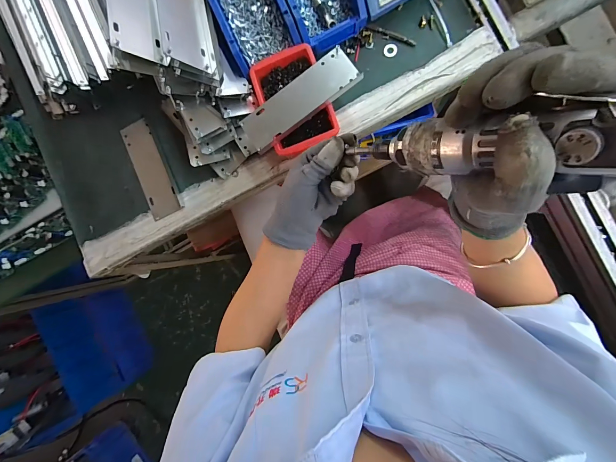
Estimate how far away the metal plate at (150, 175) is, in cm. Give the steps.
Opposite edges: (134, 122), (169, 215)
Actual span ~ 17.6 cm
Apparent span = sqrt((169 - 134)**2 + (215 - 122)**2) = 99 px
Focal length ~ 300 px
Depth = focal length * actual span / apparent span = 300 * 17.6 / 99 = 53.3 cm
